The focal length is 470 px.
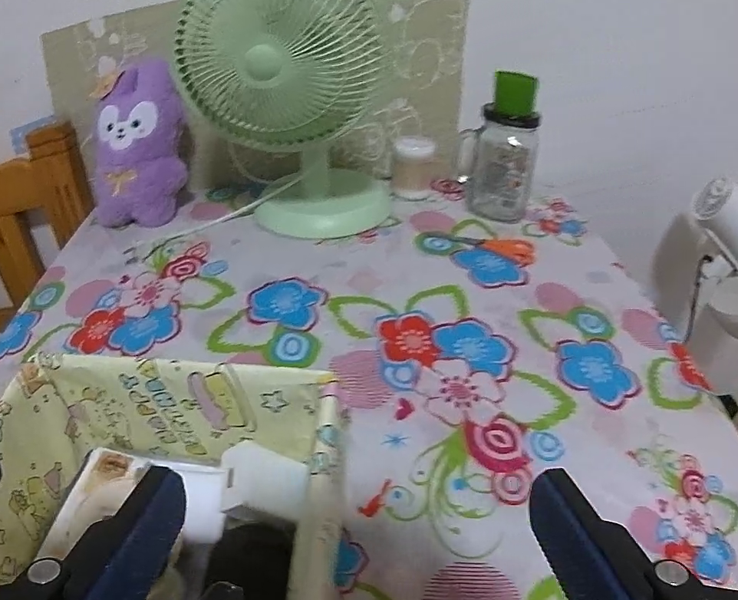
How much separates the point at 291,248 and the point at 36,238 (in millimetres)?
501

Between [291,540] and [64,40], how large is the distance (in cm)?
68.8

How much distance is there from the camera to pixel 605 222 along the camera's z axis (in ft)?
2.472

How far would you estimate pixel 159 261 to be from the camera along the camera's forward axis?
501mm

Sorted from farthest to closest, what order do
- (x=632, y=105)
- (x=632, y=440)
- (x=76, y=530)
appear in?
(x=632, y=105), (x=632, y=440), (x=76, y=530)

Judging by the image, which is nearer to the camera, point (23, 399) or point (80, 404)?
point (23, 399)

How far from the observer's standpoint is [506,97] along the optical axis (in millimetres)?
499

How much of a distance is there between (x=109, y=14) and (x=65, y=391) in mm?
535

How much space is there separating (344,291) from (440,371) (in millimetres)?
133

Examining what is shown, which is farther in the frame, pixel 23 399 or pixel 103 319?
pixel 103 319

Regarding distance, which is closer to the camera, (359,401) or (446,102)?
(359,401)

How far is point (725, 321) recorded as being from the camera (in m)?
0.638

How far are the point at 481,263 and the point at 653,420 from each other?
244mm

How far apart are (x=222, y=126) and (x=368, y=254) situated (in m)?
0.208

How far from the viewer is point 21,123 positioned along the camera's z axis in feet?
1.797

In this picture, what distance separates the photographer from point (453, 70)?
1.954 feet

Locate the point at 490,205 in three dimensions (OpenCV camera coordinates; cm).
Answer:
(15.1, -12.0, 57.1)

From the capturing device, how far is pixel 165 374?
23.6 centimetres

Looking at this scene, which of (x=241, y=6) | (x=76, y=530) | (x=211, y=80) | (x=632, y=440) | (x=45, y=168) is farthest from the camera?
(x=45, y=168)

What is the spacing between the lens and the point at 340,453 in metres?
0.218

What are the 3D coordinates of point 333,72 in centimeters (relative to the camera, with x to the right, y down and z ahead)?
(-3.0, -20.5, 38.9)

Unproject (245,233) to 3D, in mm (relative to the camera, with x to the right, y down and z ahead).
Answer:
(-146, -80, 547)

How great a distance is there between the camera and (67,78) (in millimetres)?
527
